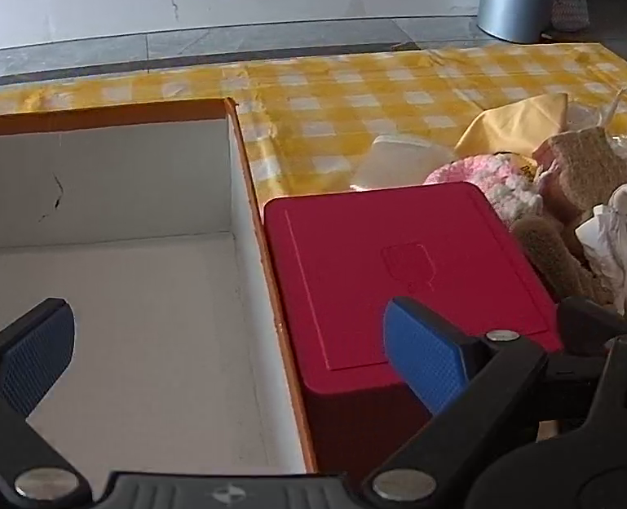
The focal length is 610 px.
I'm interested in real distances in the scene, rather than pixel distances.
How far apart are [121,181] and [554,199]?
12.31 inches

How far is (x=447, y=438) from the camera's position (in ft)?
0.253

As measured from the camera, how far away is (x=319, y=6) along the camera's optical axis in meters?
1.765

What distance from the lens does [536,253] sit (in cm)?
33.2

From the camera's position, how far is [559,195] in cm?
42.7

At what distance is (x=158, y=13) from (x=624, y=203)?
1588 millimetres

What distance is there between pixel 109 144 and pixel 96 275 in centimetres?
9.2

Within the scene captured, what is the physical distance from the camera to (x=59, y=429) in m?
0.313

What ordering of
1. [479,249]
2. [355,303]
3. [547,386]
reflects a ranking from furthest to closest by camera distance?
[479,249] → [355,303] → [547,386]

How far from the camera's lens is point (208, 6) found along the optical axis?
5.494 feet

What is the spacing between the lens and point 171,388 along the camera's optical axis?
1.124 ft

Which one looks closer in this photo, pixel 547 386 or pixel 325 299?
pixel 547 386

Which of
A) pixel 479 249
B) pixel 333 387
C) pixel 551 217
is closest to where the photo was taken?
pixel 333 387

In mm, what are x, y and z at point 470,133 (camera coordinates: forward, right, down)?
(527, 143, -104)

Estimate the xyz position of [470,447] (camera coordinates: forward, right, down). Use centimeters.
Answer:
(7.5, 2.1, 2.5)

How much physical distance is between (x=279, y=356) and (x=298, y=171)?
278 mm

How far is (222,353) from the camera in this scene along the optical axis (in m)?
0.363

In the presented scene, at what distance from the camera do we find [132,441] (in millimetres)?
314

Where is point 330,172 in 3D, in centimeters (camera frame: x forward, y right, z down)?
(50.9, 1.5, -6.8)

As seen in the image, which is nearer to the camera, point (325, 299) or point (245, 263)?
point (325, 299)

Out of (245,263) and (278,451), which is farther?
(245,263)

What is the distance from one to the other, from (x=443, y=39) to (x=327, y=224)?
1.643 meters

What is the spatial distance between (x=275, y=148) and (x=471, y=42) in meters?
1.450
